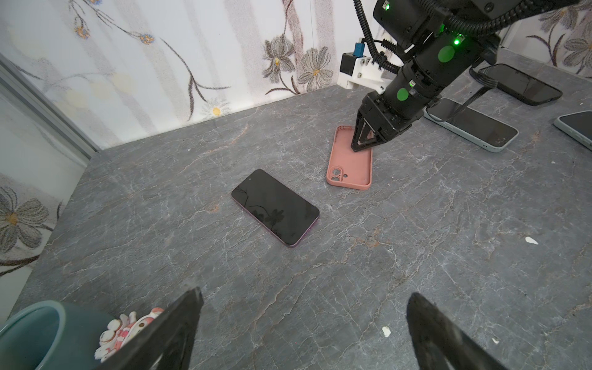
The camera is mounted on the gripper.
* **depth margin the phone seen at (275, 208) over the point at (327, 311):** 8.4 centimetres
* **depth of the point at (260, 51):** 50.0 centimetres
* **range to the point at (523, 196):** 30.3 centimetres
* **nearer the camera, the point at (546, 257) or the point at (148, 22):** the point at (546, 257)
